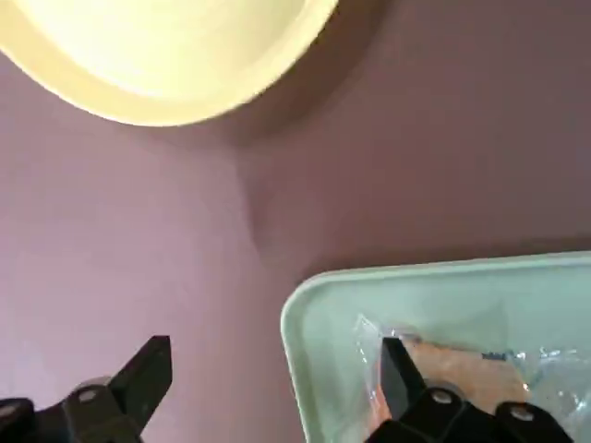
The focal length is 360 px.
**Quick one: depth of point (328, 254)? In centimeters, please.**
19.2 centimeters

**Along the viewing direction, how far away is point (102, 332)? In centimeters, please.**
24.2 centimeters

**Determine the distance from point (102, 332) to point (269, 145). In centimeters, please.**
17.5 centimeters

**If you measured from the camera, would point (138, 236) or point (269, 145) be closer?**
point (269, 145)

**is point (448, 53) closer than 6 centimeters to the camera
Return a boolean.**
false

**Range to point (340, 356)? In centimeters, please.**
21.3 centimeters

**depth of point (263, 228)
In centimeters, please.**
19.4 centimeters

